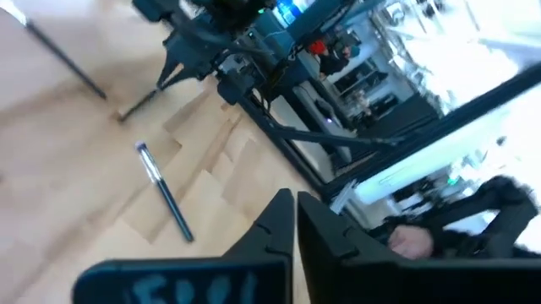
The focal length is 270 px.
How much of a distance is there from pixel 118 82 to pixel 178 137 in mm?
106

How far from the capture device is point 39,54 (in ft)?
0.946

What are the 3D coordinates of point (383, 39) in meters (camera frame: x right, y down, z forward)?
(1.905, -1.989, 4.691)

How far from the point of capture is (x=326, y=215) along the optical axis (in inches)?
3.22

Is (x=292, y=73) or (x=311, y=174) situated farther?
(x=292, y=73)

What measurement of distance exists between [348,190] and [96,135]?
574 millimetres

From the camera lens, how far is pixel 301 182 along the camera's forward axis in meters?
0.695

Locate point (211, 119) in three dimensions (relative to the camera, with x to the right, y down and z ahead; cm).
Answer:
(-11.3, -6.5, 50.7)

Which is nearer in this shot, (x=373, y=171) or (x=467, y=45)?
(x=373, y=171)

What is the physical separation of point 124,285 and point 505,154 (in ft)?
17.628

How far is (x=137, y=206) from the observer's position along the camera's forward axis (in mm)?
285

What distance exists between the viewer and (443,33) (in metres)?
4.314

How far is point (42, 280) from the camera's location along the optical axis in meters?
0.192

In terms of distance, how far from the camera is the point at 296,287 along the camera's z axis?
1.418 ft

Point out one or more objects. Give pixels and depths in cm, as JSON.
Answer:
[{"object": "wooden table", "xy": [77, 194], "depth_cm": 24.3}]

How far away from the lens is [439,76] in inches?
176.49

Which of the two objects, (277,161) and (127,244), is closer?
(127,244)

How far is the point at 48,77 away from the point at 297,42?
0.461 metres
